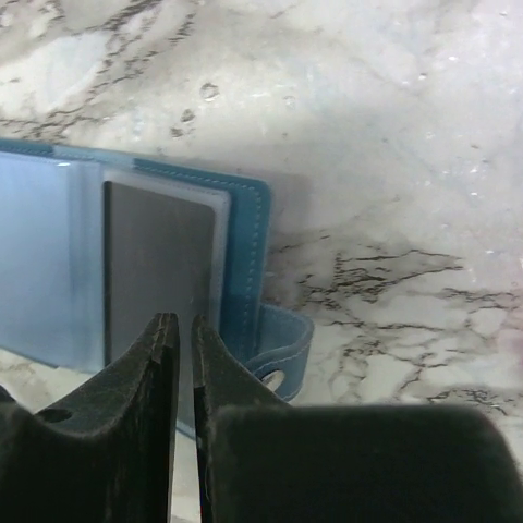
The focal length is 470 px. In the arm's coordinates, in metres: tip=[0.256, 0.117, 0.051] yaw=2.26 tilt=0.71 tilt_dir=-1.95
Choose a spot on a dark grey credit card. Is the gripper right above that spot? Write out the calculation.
Dark grey credit card: at (158, 262)
Spot straight below the gripper: (203, 308)
Gap right in the picture: about -0.019 m
Gap up in the picture: about 0.013 m
Picture right, in the arm's axes = (cos(yaw), sin(yaw)) = (cos(2.26), sin(2.26)) = (-0.636, 0.772)
Picture up, in the arm's axes = (-sin(yaw), cos(yaw)) = (-0.772, -0.636)
Move = gap right * picture right + gap up * picture up = -0.019 * (-0.636, 0.772) + 0.013 * (-0.772, -0.636) = (0.002, -0.023) m
Target = tip + move = (0.256, 0.117) + (0.002, -0.023) = (0.258, 0.094) m
Distance to move = sqrt(0.002^2 + (-0.023)^2) = 0.023 m
Lined up (within 0.02 m)? 0.023 >= 0.02, so no
